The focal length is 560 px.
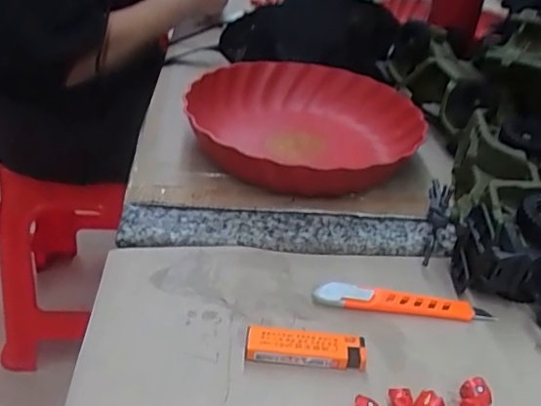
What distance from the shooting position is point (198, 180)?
1.766 ft

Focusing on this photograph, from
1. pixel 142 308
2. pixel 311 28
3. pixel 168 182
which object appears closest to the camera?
pixel 142 308

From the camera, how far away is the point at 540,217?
0.419 m

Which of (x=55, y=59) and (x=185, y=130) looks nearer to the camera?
(x=185, y=130)

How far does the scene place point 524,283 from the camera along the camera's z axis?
42.4cm

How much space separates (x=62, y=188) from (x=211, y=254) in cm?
65.7

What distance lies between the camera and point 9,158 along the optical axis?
0.918 metres

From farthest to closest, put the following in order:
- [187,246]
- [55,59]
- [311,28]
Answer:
[55,59] > [311,28] > [187,246]

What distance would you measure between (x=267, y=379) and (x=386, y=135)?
345 millimetres

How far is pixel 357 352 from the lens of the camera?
37.6cm

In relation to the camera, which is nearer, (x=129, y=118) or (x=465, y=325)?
(x=465, y=325)

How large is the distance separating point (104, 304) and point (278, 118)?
355mm

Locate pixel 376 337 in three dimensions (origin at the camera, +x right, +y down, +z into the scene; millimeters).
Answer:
(77, 97, 405)

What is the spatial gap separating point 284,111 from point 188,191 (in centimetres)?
21.2

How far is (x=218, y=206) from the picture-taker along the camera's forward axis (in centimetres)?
51.0

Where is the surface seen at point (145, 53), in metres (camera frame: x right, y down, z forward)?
(-0.188, -0.226, 0.843)

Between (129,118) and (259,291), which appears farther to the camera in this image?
(129,118)

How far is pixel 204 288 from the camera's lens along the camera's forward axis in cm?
43.0

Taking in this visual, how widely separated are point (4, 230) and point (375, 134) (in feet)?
2.627

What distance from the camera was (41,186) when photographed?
1.028 m

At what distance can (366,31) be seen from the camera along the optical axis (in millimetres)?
670

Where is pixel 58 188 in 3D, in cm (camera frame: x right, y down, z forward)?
(-39.1, -2.6, 102.8)

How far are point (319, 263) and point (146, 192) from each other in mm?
172
